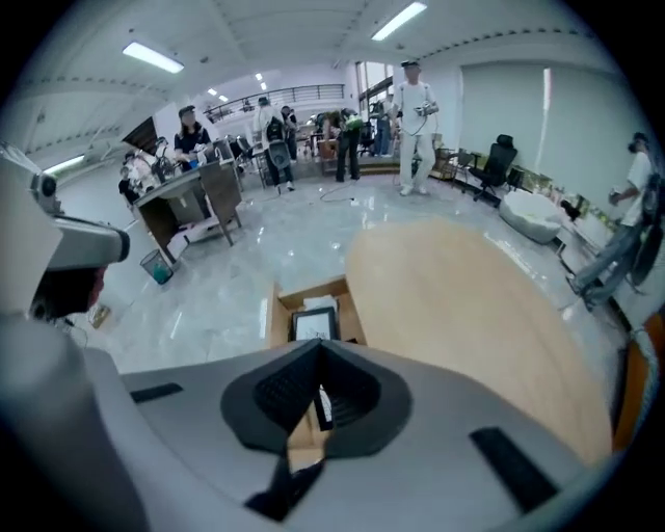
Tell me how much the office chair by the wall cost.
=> Can't tell from the photo.
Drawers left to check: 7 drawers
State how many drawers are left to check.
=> There are 7 drawers left to check.
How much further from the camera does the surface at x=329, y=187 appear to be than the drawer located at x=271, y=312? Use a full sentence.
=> The depth of the surface at x=329, y=187 exceeds that of the drawer located at x=271, y=312 by 2050 millimeters.
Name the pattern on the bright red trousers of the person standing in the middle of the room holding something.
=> That person's trousers are white, not bright red.
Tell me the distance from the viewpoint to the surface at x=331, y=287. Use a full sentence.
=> The range from the camera to the surface at x=331, y=287 is 381 millimeters.
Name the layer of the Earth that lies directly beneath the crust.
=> The mantle
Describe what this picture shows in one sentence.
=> A fisheye view past a dark gripper shows a pale wooden tabletop and an open drawer in a bright room with a shiny floor, where several people stand in the background.
